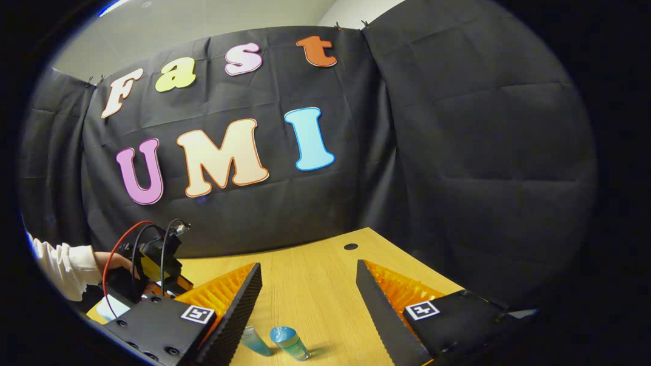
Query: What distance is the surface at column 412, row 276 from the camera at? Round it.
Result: 18 inches.
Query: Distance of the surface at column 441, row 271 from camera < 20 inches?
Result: no
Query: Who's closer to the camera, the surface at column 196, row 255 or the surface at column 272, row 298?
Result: The surface at column 272, row 298.
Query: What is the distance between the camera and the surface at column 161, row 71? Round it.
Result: Approximately 24 inches.
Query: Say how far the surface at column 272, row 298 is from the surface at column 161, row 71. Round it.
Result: About 52 inches apart.
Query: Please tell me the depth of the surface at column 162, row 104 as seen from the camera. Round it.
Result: Depth: 25 inches.
